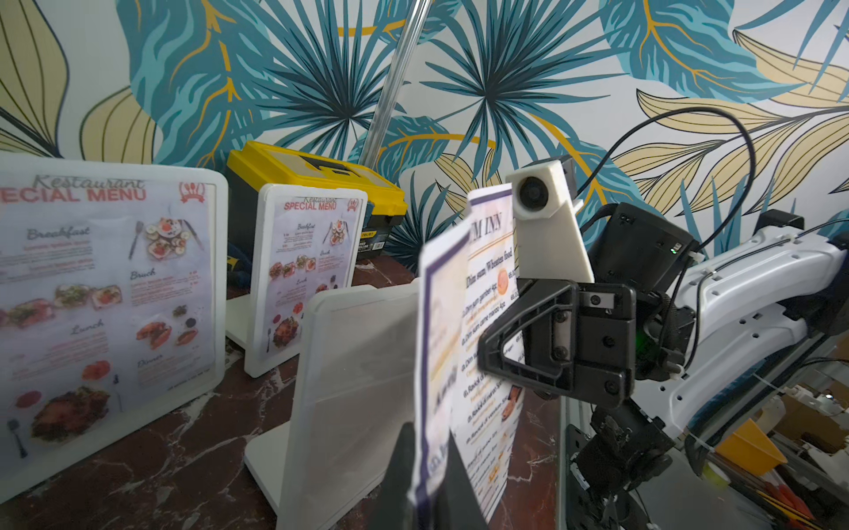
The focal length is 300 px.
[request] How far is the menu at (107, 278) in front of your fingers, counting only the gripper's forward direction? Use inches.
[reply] around 5.2in
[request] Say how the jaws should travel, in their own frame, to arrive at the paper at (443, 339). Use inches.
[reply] 0.2in right, 1.4in up, 0.0in back
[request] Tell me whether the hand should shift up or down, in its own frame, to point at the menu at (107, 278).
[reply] down
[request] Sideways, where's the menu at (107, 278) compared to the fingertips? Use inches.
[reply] 9.3in left
